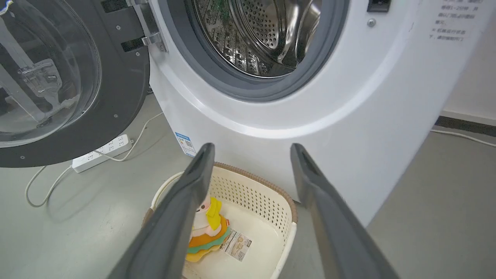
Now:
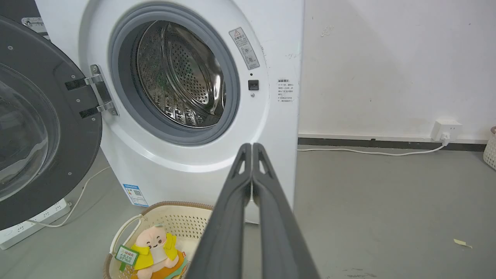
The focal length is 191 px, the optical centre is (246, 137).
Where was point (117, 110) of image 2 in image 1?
[166, 45]
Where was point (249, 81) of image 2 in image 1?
out of view
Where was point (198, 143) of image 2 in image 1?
[261, 100]
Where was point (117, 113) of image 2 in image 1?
[166, 50]
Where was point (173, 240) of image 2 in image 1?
[218, 206]
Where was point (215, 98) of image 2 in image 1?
[287, 42]
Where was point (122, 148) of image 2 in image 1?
[172, 93]
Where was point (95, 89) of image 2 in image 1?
[140, 14]
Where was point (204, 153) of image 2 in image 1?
[266, 114]
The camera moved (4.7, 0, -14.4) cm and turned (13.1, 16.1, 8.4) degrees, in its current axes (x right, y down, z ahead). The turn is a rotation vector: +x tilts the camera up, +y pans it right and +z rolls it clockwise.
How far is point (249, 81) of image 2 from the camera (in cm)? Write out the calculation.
Match in image 1: out of view, so can't triangulate
Depth by eye: about 40.1 cm
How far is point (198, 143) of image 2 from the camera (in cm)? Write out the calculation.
Match in image 1: (261, 100)
Lens distortion: small
Corrected for the turn = (261, 100) rotated by (-13.1, -16.1, -8.4) degrees = (205, 146)
Disparity in x = 205 - 198 = 7 px, too small to triangulate
Depth by eye: about 52.0 cm
